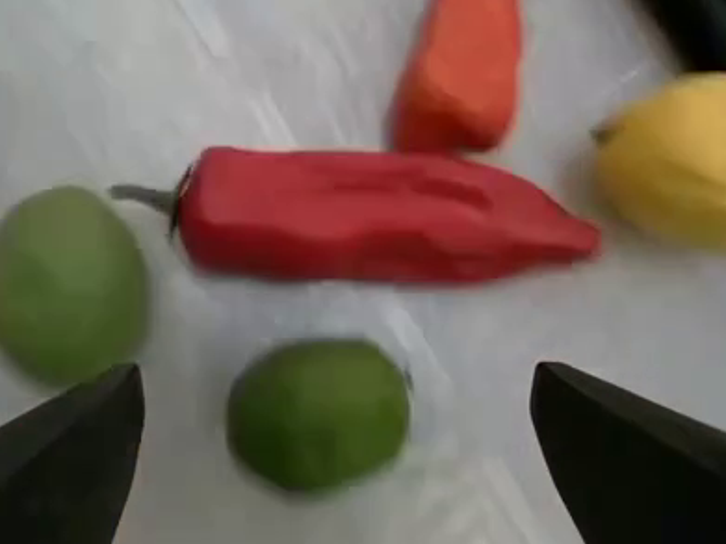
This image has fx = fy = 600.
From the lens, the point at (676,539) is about 0.08 m away.
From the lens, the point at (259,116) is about 0.21 m away.
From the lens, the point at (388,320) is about 0.21 m away.
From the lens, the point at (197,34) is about 0.21 m away.
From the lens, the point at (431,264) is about 0.19 m away.
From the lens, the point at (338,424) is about 0.17 m away.
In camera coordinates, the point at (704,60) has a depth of 0.23 m.
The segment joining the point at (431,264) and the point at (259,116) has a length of 0.08 m.
